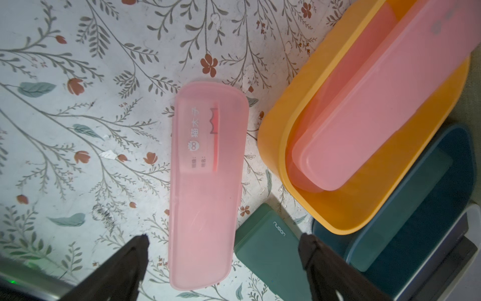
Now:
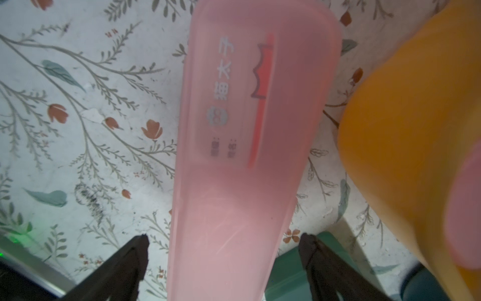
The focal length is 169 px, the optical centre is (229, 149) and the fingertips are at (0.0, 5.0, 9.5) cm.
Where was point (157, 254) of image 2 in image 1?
[157, 246]
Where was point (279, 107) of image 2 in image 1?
[225, 137]
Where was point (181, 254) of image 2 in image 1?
[177, 237]
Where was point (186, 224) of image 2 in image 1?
[179, 215]
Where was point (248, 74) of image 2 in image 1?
[207, 123]
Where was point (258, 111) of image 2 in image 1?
[214, 140]
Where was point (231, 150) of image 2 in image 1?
[202, 163]
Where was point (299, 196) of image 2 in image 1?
[244, 184]
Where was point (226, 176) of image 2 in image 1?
[202, 178]
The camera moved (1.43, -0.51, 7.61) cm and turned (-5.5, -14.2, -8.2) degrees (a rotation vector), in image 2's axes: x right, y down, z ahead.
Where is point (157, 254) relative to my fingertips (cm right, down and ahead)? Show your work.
Match in image 1: (157, 246)
Lens distortion: small
Without the rotation = (157, 246) rotated by (5.5, 14.2, 8.2) degrees = (194, 212)
Parallax in y = 212 - 254 = -42 px
Pixels from centre = 212 - 149 = 63 px
Depth = (focal length · move down - pixels from centre · move ahead) / parallax = (169 · (-0.51) - 63 · 7.61) / (-42) = (-86.19 - 479.43) / (-42) = -565.62 / (-42) = 13.5 cm
Right of the camera ≈ -5.7 cm
Down from the camera ≈ 7.9 cm
From the fingertips = (right, down, depth) - fingertips = (-5.7, 7.9, 13.5) - (0.0, 5.0, 9.5) = (-5.7, 2.9, 4.0) cm
Between the fingers? no
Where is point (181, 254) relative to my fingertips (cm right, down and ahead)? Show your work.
Match in image 1: (177, 237)
Lens distortion: small
Without the rotation = (177, 237) rotated by (5.5, 14.2, 8.2) degrees = (212, 209)
Parallax in y = 209 - 254 = -45 px
Pixels from centre = 209 - 149 = 60 px
Depth = (focal length · move down - pixels from centre · move ahead) / parallax = (169 · (-0.51) - 60 · 7.61) / (-45) = (-86.19 - 456.6) / (-45) = -542.79 / (-45) = 12.1 cm
Right of the camera ≈ -3.4 cm
Down from the camera ≈ 7.1 cm
From the fingertips = (right, down, depth) - fingertips = (-3.4, 7.1, 12.1) - (0.0, 5.0, 9.5) = (-3.4, 2.1, 2.6) cm
Between the fingers? no
